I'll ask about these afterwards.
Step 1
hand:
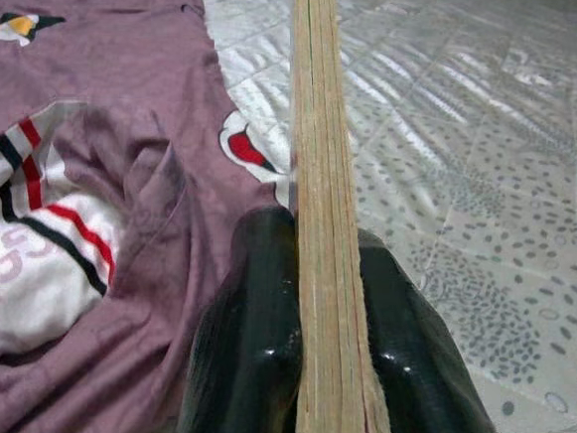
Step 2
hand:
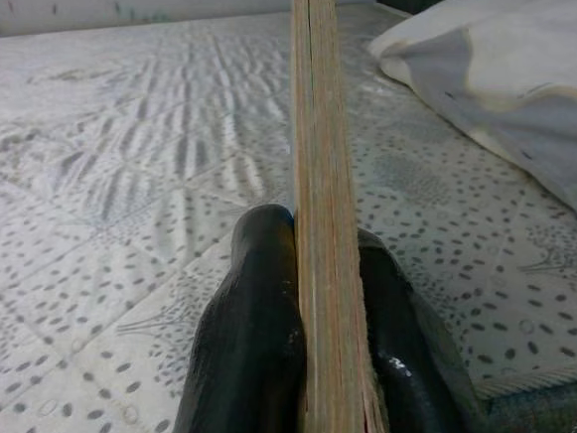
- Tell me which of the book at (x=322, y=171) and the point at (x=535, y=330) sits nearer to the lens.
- The book at (x=322, y=171) is closest.
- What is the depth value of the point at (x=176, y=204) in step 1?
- The camera is 7.1in from the point at (x=176, y=204) in step 1.
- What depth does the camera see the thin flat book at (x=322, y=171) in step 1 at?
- The depth is 3.0in.
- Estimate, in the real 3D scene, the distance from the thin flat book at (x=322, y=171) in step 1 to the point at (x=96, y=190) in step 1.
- 8.0in or so.
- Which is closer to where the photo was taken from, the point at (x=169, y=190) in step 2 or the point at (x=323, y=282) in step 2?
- Going with the point at (x=323, y=282) in step 2.
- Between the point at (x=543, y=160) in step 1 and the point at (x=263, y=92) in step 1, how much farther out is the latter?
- 3.1in.
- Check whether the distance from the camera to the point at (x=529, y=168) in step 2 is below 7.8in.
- No.
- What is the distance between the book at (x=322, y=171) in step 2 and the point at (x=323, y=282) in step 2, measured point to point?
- The distance is about 0.8in.
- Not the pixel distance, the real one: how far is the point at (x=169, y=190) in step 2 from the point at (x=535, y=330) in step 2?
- 13.5in
